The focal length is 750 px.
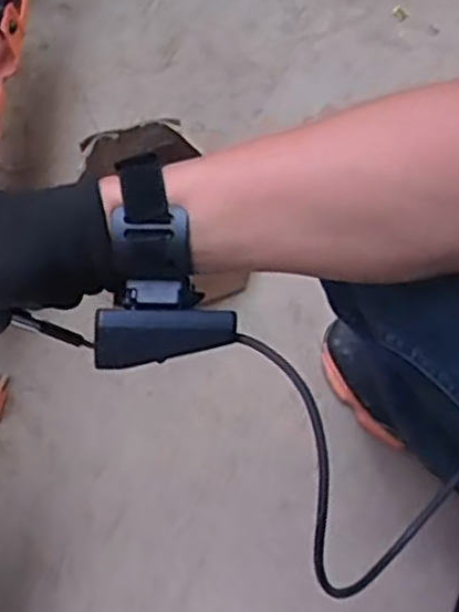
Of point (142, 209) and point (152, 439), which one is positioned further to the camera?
point (152, 439)

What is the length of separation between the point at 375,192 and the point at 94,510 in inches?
20.73

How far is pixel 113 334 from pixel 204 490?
0.452 meters

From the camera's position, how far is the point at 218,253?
355 mm

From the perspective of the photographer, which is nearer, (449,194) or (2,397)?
(449,194)

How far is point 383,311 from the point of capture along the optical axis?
1.468 ft

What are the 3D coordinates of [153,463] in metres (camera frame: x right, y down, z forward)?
(-0.079, 0.155, 0.796)

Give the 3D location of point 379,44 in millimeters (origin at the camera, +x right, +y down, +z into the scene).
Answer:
(212, -368, 1033)

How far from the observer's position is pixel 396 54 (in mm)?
1029

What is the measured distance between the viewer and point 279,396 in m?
0.815

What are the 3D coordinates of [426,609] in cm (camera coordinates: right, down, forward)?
(17.4, 26.6, 74.4)

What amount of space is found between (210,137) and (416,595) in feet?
1.779

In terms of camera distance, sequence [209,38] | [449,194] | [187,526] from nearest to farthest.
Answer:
[449,194] → [187,526] → [209,38]

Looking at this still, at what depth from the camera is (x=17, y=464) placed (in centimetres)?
76.2

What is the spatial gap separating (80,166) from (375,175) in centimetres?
52.5

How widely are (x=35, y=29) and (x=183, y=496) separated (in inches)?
25.86

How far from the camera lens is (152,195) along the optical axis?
0.344 m

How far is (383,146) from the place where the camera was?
33.1 centimetres

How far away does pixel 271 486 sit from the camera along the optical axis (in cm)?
79.4

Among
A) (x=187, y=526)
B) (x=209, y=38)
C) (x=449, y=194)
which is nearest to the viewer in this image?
(x=449, y=194)

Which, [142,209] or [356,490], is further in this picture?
[356,490]

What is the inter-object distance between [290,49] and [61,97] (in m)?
0.326

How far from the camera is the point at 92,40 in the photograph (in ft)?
3.300
